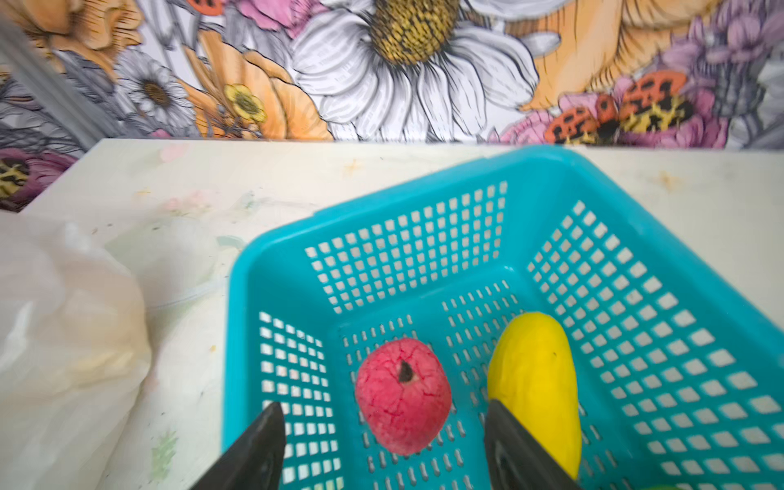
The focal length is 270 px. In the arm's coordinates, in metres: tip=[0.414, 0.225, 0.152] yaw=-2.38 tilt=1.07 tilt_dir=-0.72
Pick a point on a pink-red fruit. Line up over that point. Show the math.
Pink-red fruit: at (403, 395)
Spot straight below the gripper: (401, 433)
Error right in the picture ≈ 0.001 m
Error up in the picture ≈ 0.018 m
Picture right, in the arm's axes = (cos(yaw), sin(yaw)) = (cos(-2.38), sin(-2.38)) = (-0.724, -0.690)
Picture up, in the arm's axes = (-sin(yaw), cos(yaw)) = (0.690, -0.724)
Move = error right × picture right + error up × picture up = 0.001 × (-0.724, -0.690) + 0.018 × (0.690, -0.724) = (0.012, -0.014) m
New position = tip + move = (0.414, 0.225) + (0.012, -0.014) = (0.426, 0.211) m
Distance to move = √(0.012² + (-0.014)²) = 0.018 m
Already lined up (within 0.02 m)? 0.018 < 0.02, so yes
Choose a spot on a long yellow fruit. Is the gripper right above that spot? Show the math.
Long yellow fruit: at (534, 381)
Spot straight below the gripper: (401, 433)
Error right in the picture ≈ 0.084 m
Error up in the picture ≈ 0.025 m
Picture right, in the arm's axes = (cos(yaw), sin(yaw)) = (cos(-2.38), sin(-2.38)) = (-0.724, -0.690)
Picture up, in the arm's axes = (-sin(yaw), cos(yaw)) = (0.690, -0.724)
Move = error right × picture right + error up × picture up = 0.084 × (-0.724, -0.690) + 0.025 × (0.690, -0.724) = (-0.044, -0.076) m
New position = tip + move = (0.414, 0.225) + (-0.044, -0.076) = (0.370, 0.149) m
Distance to move = √((-0.044)² + (-0.076)²) = 0.088 m
Lined up (within 0.02 m)? 0.088 ≥ 0.02, so no
